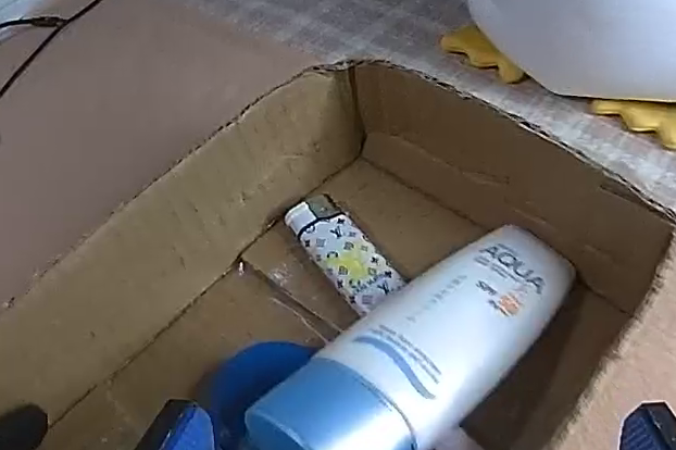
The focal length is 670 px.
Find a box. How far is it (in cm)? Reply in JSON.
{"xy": [196, 270], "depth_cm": 27.5}
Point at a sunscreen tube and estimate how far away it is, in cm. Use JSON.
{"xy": [401, 373], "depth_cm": 19.6}
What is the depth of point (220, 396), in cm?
23.6
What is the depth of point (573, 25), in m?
0.31
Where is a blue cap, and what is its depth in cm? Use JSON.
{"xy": [329, 432], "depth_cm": 17.9}
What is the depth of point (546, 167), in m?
0.25
